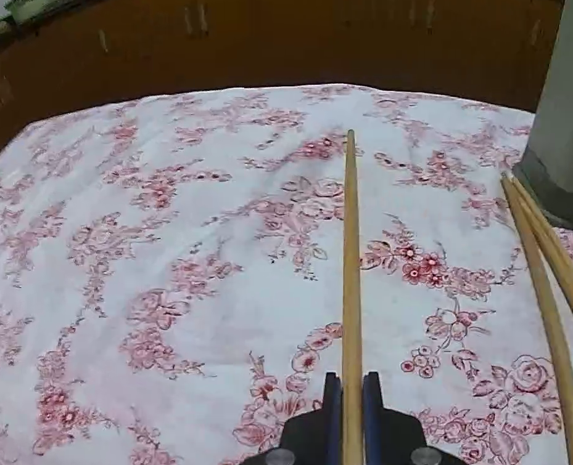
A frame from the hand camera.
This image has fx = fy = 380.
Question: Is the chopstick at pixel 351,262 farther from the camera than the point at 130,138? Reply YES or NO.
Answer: NO

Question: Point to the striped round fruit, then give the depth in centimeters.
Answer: No striped round fruit in view

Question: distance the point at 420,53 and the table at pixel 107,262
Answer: 128.8 cm

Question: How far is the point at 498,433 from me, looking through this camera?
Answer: 10.2 cm

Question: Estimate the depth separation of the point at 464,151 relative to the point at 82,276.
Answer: 5.3 cm

